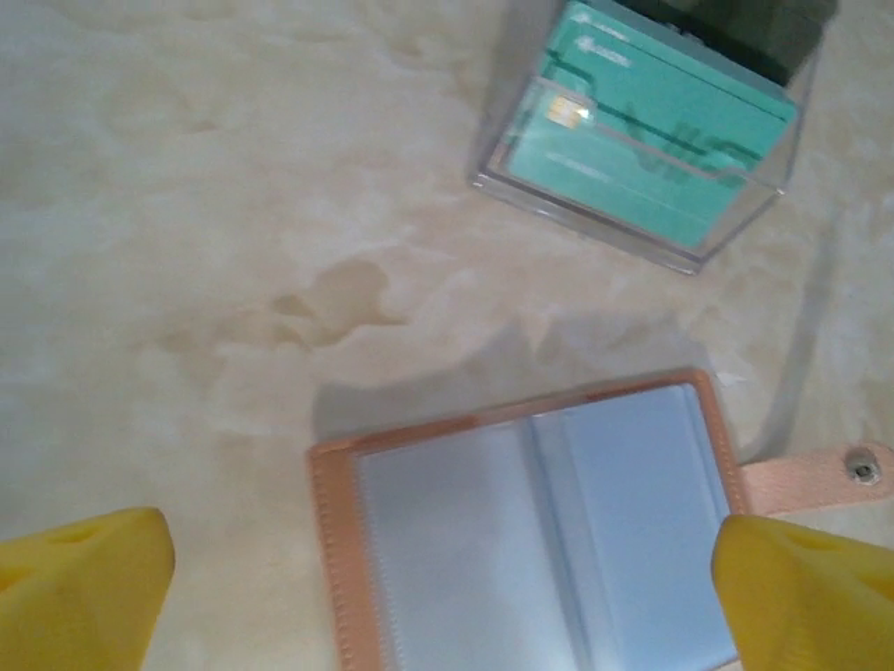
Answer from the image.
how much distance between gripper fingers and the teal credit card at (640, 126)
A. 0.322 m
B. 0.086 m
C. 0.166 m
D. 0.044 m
C.
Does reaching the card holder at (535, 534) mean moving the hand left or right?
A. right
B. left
A.
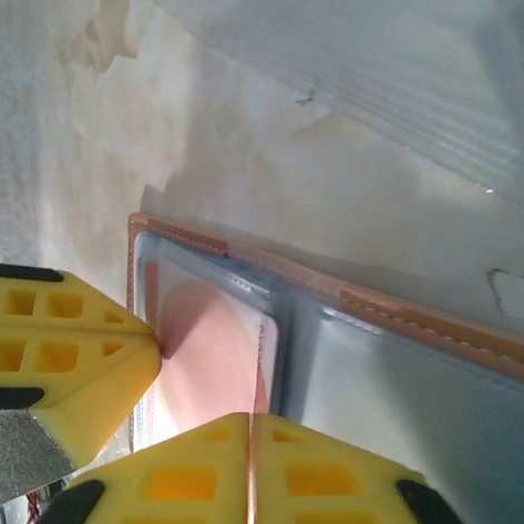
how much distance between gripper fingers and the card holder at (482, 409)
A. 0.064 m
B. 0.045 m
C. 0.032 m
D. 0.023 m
B.
